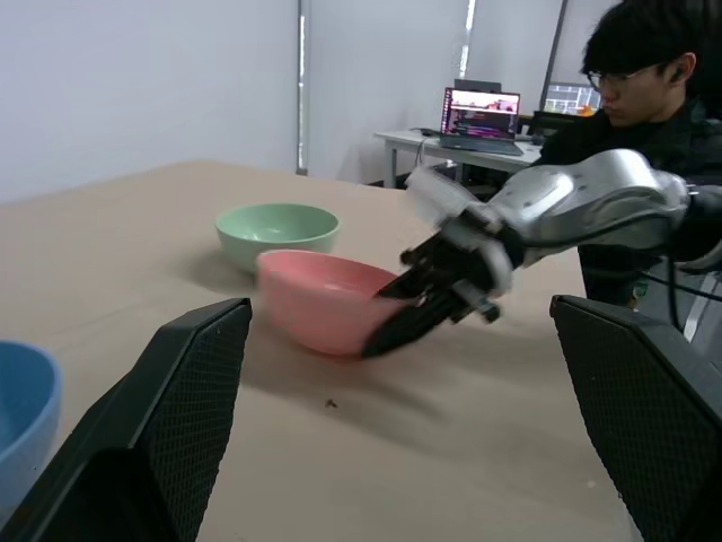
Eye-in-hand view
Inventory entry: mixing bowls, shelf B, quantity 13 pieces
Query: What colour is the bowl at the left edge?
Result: The bowl at the left edge is blue.
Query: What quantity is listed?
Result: 13 pieces
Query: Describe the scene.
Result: A robot arm with a dark gripper is holding a bowl at a light tan tabletop, with other bowls nearby. Behind it, a person with dark hair and glasses is on the right, and an open laptop sits on a white desk. Two dark textured gripper fingers frame the view in the foreground.
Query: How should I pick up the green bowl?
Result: Grip it gently by the rim, keep it level, and wait until the other arm is clear.
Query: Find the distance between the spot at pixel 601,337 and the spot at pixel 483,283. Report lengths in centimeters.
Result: I get 22 cm.
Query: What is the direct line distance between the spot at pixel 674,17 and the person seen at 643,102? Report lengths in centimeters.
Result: Just about 15 cm.
